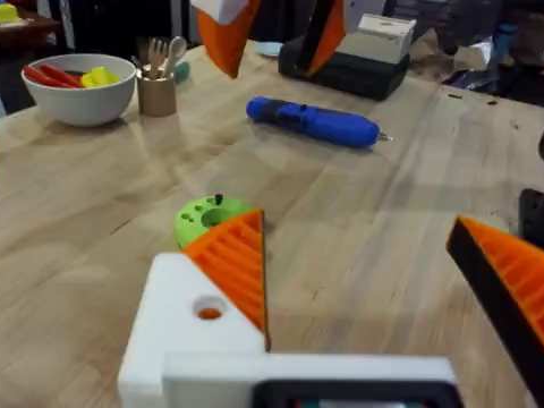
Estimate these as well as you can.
What is the distance between the camera and the disc at pixel <198, 217> in inches? Number only. 16.5
What is the distance between the camera and point <255, 391> in inches? Number only. 4.1
What is the distance between the camera and point <50, 362> in inches? Number only. 11.8
What is the distance between the camera and point <525, 308> in inches? Number only. 6.0
What is the distance between the camera and point <94, 337> in inches? Number only. 12.6
What is the distance between the camera and point <527, 31> in inches? Number only. 63.9
